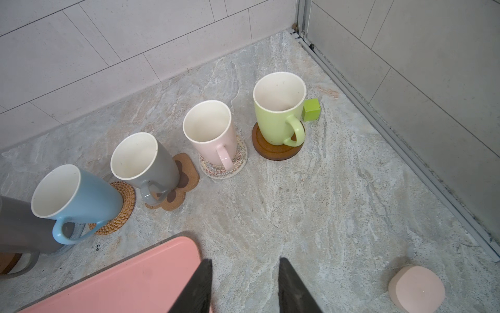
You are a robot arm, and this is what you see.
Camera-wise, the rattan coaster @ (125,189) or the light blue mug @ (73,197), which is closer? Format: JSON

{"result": "light blue mug"}

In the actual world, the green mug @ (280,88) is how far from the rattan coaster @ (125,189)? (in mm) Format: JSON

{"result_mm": 374}

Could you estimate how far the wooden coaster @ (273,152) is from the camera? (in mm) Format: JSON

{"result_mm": 352}

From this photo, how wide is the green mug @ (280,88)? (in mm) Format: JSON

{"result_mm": 74}

